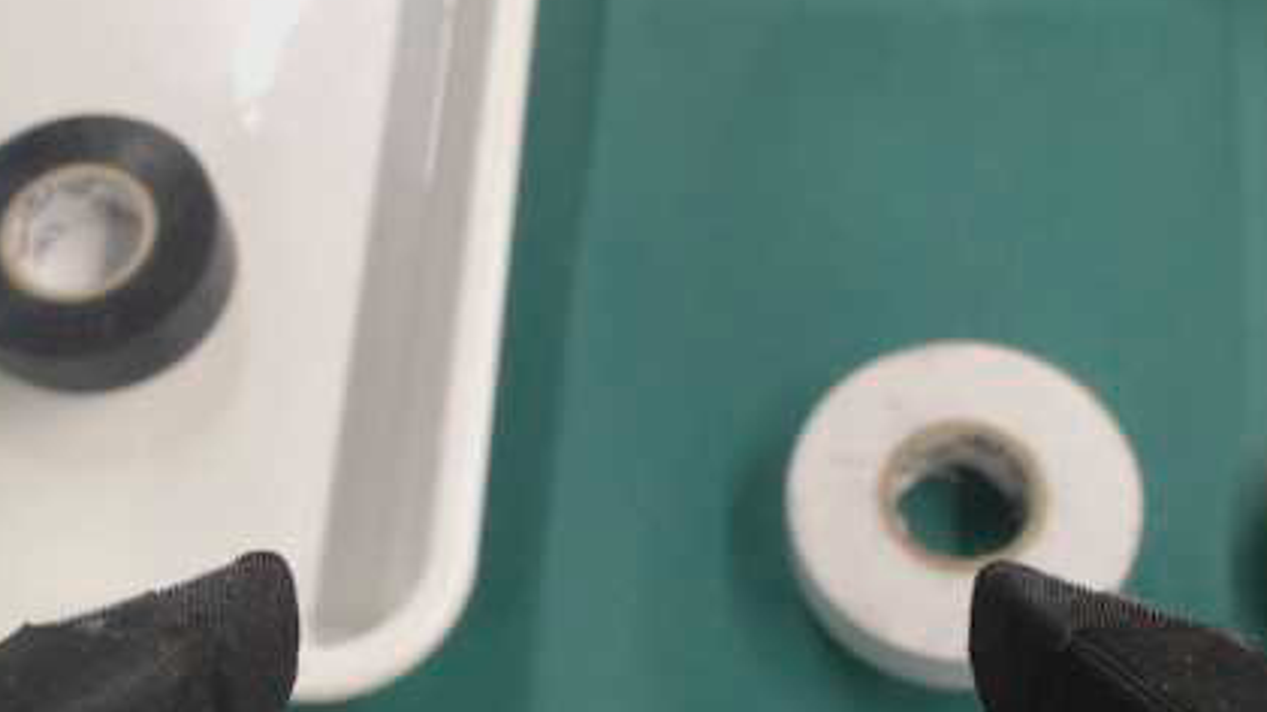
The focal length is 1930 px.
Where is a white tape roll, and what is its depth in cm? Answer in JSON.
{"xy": [933, 408], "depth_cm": 43.2}
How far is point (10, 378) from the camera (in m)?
0.463
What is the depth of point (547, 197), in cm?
48.0
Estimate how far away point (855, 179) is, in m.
0.480
